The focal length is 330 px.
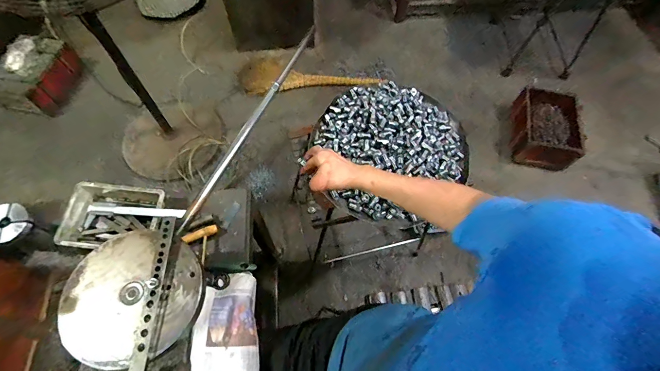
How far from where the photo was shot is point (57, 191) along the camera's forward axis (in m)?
1.346

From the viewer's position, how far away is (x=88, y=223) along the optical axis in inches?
25.31

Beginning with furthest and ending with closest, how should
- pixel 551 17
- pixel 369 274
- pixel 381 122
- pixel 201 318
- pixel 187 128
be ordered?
pixel 551 17 → pixel 187 128 → pixel 369 274 → pixel 381 122 → pixel 201 318

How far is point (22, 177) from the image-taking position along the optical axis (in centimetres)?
145.3

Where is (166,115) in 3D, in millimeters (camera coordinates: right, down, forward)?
(-788, -337, 1589)

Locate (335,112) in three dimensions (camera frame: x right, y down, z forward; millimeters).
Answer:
(14, -184, 834)

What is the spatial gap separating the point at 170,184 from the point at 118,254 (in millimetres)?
1017

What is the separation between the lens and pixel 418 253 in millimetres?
1359

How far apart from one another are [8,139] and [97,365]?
1773 millimetres

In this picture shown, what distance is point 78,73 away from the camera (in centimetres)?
175.9

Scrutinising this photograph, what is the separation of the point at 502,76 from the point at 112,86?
212.5cm

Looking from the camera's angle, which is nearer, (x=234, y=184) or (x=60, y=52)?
(x=234, y=184)

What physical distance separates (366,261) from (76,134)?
1.471m

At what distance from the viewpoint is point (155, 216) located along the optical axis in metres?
0.625

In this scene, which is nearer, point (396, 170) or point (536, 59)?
point (396, 170)

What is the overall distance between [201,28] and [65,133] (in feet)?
3.073

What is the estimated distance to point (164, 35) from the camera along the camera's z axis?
1927 mm

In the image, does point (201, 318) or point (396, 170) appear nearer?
point (201, 318)

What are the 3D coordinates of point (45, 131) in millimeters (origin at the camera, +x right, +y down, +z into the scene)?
(-1386, -261, 1601)

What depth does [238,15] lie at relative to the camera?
1.674 meters

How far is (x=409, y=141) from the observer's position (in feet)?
2.574

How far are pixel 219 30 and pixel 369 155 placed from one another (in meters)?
1.625

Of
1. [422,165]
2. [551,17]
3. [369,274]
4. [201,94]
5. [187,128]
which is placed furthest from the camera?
[551,17]
